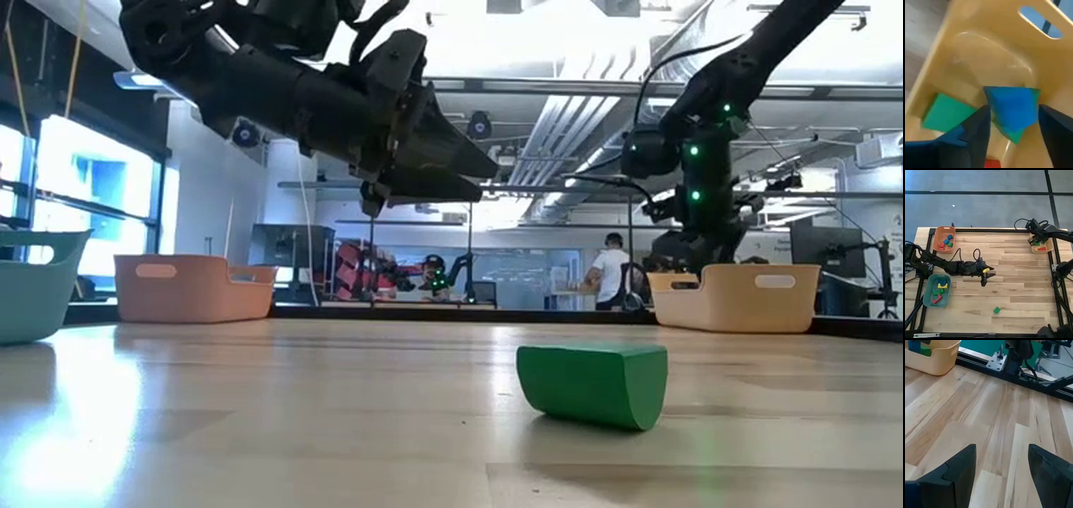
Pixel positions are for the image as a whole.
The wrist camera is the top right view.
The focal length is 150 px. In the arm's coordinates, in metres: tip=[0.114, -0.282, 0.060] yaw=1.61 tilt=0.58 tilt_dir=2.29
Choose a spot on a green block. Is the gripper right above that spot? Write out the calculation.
Green block: at (945, 113)
Going straight down, the gripper lands at: (1000, 105)
Gap right in the image ≈ -0.042 m
Gap up in the image ≈ -0.009 m
Image right, in the arm's axes = (cos(yaw), sin(yaw)) = (cos(1.61), sin(1.61)) = (-0.039, 0.999)
Image up, in the arm's axes = (-sin(yaw), cos(yaw)) = (-0.999, -0.039)
Move = gap right × image right + gap up × image up = -0.042 × (-0.039, 0.999) + (-0.009) × (-0.999, -0.039) = (0.011, -0.042) m
New position = tip + move = (0.114, -0.282) + (0.011, -0.042) = (0.125, -0.324) m
Distance to move = √(0.011² + (-0.042)²) = 0.043 m
Lined up (within 0.02 m)? 0.043 ≥ 0.02, so no
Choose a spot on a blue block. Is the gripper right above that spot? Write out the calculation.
Blue block: at (1010, 108)
Going straight down, the gripper lands at: (1000, 105)
Gap right in the image ≈ 0.008 m
Gap up in the image ≈ -0.003 m
Image right, in the arm's axes = (cos(yaw), sin(yaw)) = (cos(1.61), sin(1.61)) = (-0.039, 0.999)
Image up, in the arm's axes = (-sin(yaw), cos(yaw)) = (-0.999, -0.039)
Move = gap right × image right + gap up × image up = 0.008 × (-0.039, 0.999) + (-0.003) × (-0.999, -0.039) = (0.003, 0.008) m
New position = tip + move = (0.114, -0.282) + (0.003, 0.008) = (0.117, -0.274) m
Distance to move = √(0.003² + 0.008²) = 0.009 m
Lined up (within 0.02 m)? 0.009 < 0.02, so yes
